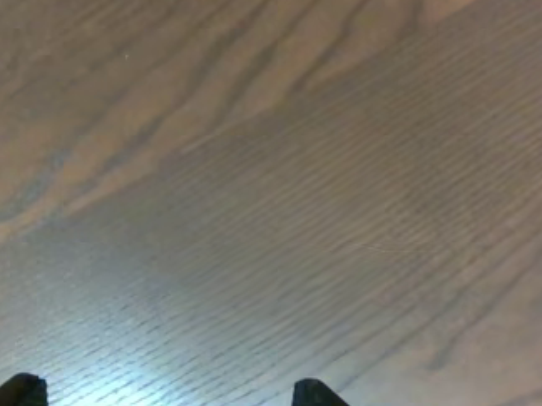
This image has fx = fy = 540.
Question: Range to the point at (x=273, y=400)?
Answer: I'd say 0.319 meters.

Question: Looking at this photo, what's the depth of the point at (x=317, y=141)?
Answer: Its depth is about 0.311 meters.

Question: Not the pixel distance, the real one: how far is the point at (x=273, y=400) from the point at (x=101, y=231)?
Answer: ~0.140 meters

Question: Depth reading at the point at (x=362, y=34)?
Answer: The camera is 0.310 meters from the point at (x=362, y=34).

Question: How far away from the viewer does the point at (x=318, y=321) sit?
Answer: About 0.320 meters from the camera.

